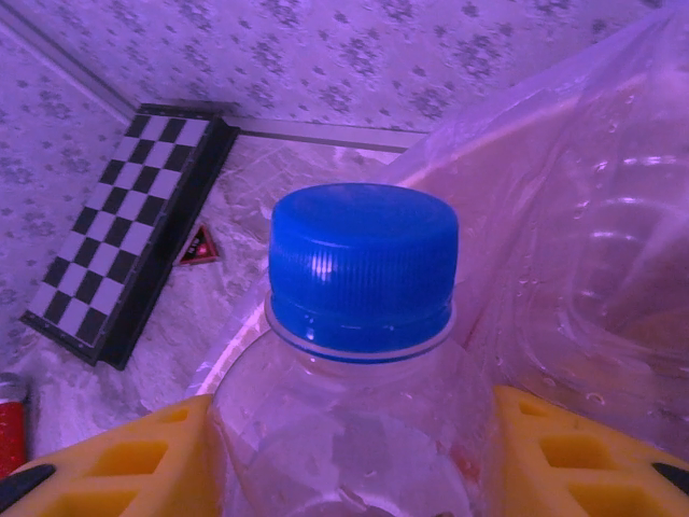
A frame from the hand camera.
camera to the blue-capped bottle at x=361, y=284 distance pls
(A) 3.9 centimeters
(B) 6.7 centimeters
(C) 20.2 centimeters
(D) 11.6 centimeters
B
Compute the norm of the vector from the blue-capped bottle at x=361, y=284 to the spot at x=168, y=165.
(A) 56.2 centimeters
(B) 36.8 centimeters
A
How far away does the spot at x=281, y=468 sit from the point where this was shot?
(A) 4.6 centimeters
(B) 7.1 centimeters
B
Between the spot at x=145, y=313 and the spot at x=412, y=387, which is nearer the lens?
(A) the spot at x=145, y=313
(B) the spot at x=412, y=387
B
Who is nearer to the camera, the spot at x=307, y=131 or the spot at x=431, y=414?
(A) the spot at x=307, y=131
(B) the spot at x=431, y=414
B
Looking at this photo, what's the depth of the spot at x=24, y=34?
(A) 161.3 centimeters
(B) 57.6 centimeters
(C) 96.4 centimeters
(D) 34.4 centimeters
B
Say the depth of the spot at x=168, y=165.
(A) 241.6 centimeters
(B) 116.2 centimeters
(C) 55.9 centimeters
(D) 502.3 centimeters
C
